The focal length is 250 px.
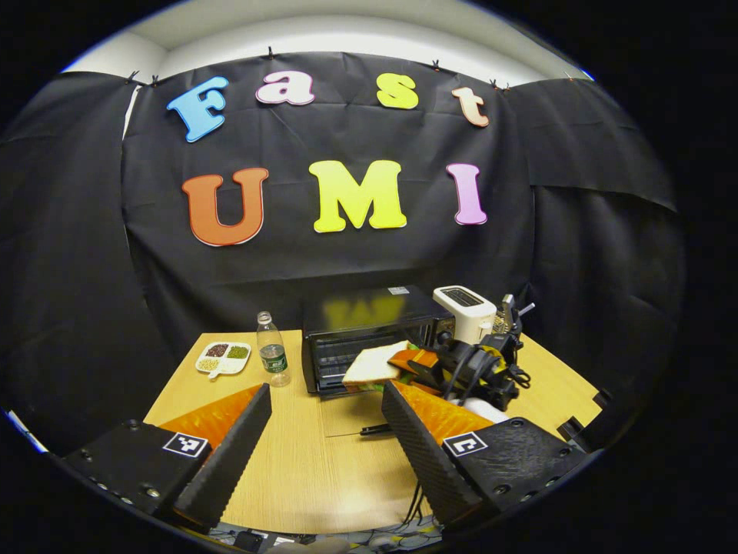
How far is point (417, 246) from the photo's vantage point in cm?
90.8

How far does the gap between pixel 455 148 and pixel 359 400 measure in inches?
43.18

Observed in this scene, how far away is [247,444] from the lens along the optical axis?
0.081 metres

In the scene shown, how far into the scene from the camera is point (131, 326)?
52.5 centimetres

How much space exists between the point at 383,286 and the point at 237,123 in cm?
88.1

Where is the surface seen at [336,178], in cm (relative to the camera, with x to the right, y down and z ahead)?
(-10.3, -39.2, 78.9)

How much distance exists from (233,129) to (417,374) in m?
0.969

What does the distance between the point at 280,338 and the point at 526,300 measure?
3.720 feet

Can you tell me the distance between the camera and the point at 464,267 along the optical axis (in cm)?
97.4

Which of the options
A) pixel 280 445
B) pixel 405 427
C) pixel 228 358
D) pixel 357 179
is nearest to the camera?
pixel 405 427

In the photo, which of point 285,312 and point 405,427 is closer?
point 405,427

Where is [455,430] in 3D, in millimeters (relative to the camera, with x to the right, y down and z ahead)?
(42, 76, 84)

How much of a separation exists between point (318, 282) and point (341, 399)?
0.475 metres

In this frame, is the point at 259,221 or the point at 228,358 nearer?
the point at 228,358

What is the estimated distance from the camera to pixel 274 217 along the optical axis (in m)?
0.751

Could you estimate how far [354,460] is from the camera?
0.318 meters

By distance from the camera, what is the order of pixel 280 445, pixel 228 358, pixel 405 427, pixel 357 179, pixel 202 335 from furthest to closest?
pixel 357 179 → pixel 202 335 → pixel 228 358 → pixel 280 445 → pixel 405 427

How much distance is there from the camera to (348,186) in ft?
2.654

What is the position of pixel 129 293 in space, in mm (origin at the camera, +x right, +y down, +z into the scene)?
(-801, 58, 531)

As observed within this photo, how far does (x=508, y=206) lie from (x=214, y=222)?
1191 mm

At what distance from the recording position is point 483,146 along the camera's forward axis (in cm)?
87.9

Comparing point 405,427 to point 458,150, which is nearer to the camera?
point 405,427

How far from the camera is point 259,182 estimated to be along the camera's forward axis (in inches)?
27.91
